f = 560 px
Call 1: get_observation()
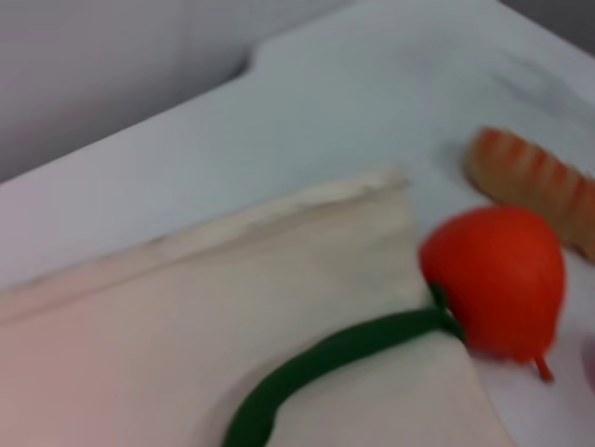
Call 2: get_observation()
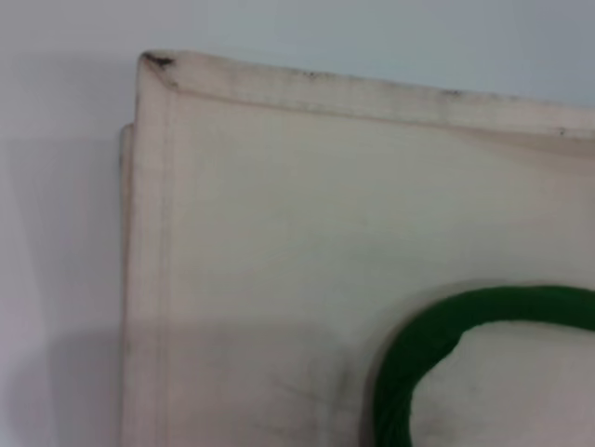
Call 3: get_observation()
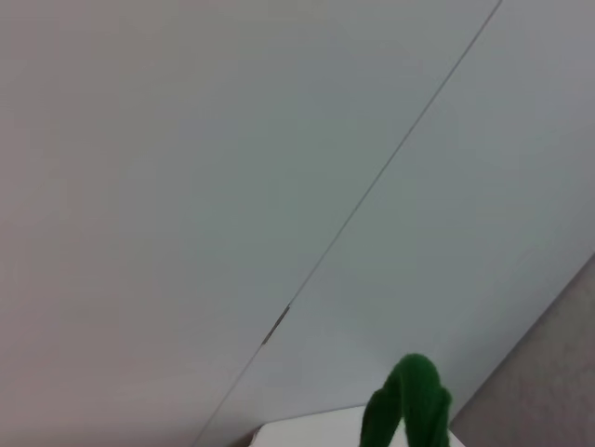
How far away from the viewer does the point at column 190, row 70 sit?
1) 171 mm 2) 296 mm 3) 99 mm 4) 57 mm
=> 2
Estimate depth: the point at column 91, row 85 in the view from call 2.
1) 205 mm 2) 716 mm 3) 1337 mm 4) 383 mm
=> 1
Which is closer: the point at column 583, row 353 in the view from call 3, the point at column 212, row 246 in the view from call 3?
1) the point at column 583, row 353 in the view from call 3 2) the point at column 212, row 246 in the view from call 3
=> 2
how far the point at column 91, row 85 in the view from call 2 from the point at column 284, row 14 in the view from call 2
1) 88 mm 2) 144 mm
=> 1
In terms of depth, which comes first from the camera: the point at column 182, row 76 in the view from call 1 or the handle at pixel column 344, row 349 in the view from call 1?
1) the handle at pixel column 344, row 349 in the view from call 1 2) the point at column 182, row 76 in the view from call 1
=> 1
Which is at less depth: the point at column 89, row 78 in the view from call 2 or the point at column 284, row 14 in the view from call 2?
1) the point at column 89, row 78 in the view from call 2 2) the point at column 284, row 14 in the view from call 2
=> 1
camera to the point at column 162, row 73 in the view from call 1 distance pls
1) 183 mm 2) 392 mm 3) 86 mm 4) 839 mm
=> 2
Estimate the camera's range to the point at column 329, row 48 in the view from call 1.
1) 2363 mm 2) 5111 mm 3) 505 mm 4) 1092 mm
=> 3
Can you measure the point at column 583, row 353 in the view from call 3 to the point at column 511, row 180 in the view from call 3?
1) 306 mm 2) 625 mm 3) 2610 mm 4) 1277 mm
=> 2
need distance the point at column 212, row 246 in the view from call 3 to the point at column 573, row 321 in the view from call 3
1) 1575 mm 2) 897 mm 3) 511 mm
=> 2
